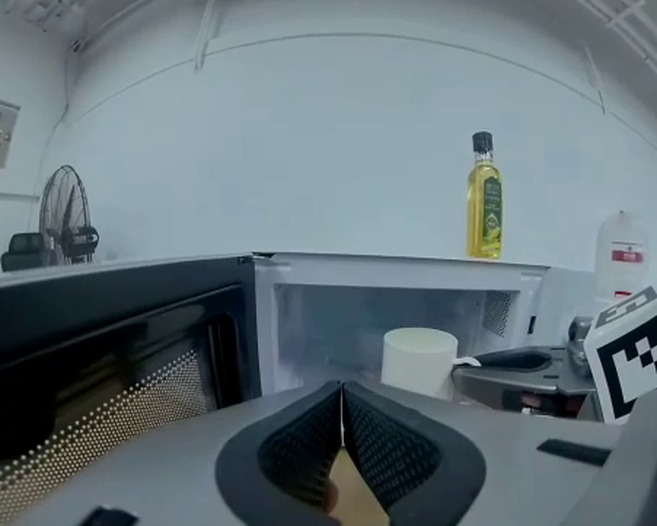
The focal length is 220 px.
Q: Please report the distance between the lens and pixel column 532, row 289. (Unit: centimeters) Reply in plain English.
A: Along the camera's viewing axis, pixel column 532, row 289 is 19.7 cm out.
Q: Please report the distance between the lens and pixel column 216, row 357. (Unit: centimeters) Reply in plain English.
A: Along the camera's viewing axis, pixel column 216, row 357 is 15.1 cm out.
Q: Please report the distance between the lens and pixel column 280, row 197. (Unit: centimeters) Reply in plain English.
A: Along the camera's viewing axis, pixel column 280, row 197 is 50.8 cm out.
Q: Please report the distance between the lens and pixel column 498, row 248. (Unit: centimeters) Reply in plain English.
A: Along the camera's viewing axis, pixel column 498, row 248 is 28.2 cm out.
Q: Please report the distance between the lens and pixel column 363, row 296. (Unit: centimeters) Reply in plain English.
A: Along the camera's viewing axis, pixel column 363, row 296 is 46.0 cm out.
